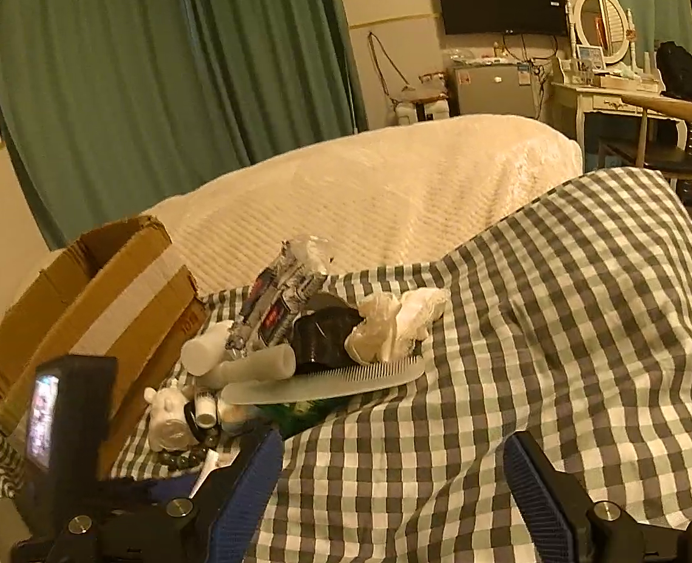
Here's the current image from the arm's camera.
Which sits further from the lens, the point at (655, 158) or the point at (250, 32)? the point at (250, 32)
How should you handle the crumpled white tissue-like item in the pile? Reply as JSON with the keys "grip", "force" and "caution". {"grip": "pinch a raised fold from above", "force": "light", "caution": "it looks thin and soft, so avoid tearing it or dragging nearby items along"}
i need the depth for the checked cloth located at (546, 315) ~0.22 meters
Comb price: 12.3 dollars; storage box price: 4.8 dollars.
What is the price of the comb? The comb's price is 12.3 dollars.
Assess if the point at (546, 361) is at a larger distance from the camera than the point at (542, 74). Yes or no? no
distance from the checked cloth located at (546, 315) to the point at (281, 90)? ~2.33 meters
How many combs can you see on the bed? One comb
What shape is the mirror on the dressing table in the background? Oval
